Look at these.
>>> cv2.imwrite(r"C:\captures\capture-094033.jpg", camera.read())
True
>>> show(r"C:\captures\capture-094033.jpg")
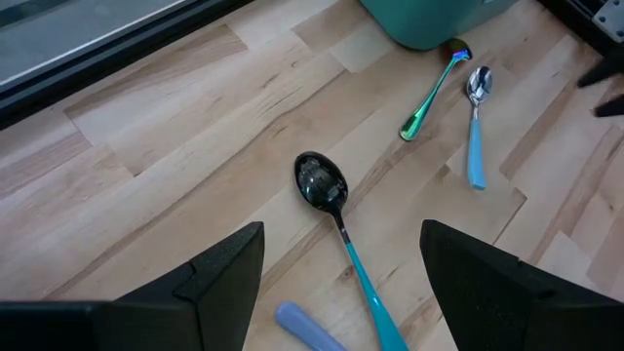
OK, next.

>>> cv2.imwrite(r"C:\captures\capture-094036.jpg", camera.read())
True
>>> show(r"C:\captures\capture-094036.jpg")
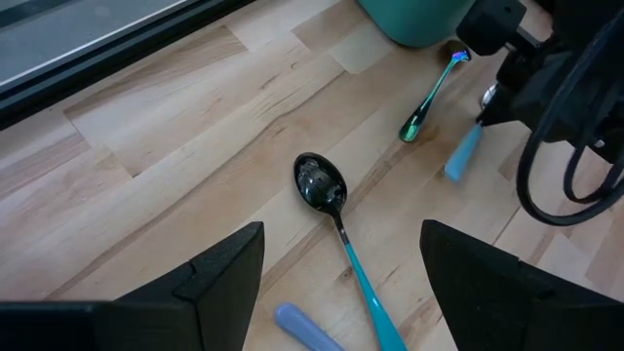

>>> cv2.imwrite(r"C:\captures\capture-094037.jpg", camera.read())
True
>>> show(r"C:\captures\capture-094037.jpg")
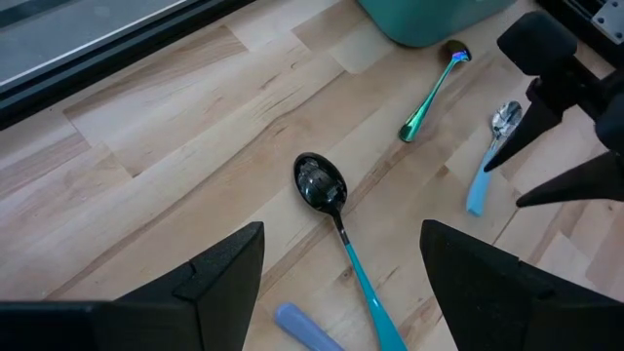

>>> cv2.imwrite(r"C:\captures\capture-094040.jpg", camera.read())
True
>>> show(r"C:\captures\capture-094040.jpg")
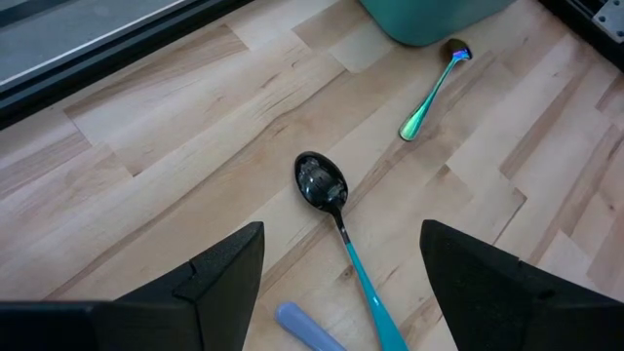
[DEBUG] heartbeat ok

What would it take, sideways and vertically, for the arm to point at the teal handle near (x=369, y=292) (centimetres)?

3.5 cm right and 12.2 cm down

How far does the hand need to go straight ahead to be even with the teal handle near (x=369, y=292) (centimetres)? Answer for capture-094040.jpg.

11.7 cm

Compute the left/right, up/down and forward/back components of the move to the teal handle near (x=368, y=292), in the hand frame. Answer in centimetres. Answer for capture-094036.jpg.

3.4 cm right, 12.2 cm down and 11.7 cm forward

